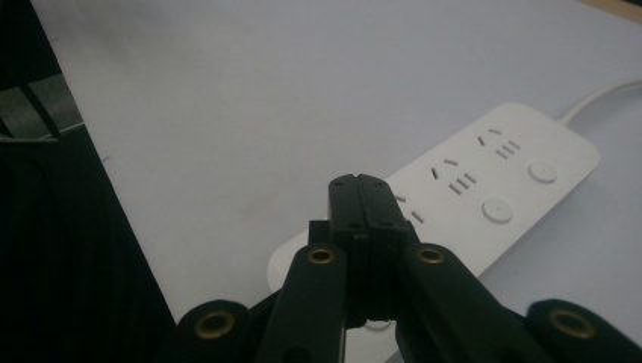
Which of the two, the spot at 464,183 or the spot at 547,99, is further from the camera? the spot at 547,99
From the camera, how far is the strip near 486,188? 17.8cm
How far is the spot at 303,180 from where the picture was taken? 21.9cm
